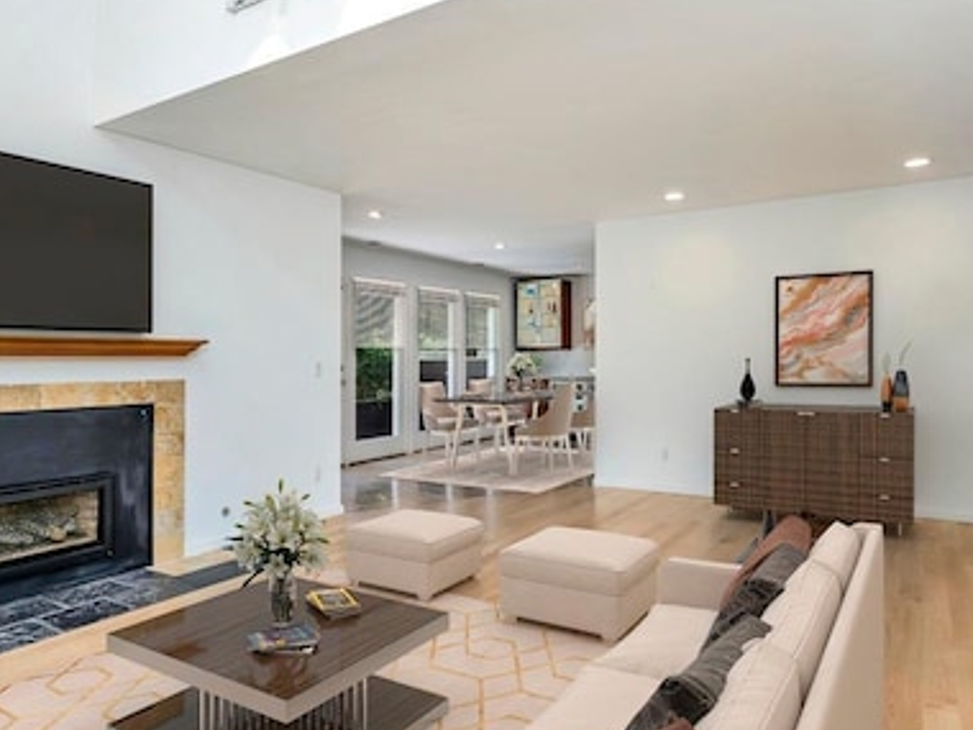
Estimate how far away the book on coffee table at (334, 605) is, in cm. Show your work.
Endpoints: (307, 605), (361, 605)
True size ~ 19.4 cm
Size in pixels = 361 - 307 = 54 px
Focal length ~ 660 px
Distance = focal length * true size / size in pixels = 660 * 19.4 / 54 = 237.1 cm
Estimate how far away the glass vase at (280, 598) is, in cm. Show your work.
Endpoints: (281, 573), (286, 624)
True size ~ 17.5 cm
Size in pixels = sqrt((286 - 281)**2 + (624 - 573)**2) = 51 px
Distance = focal length * true size / size in pixels = 660 * 17.5 / 51 = 226.5 cm
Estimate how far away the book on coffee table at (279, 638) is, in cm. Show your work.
Endpoints: (247, 638), (319, 637)
True size ~ 22.5 cm
Size in pixels = sqrt((319 - 247)**2 + (638 - 637)**2) = 72 px
Distance = focal length * true size / size in pixels = 660 * 22.5 / 72 = 206.2 cm
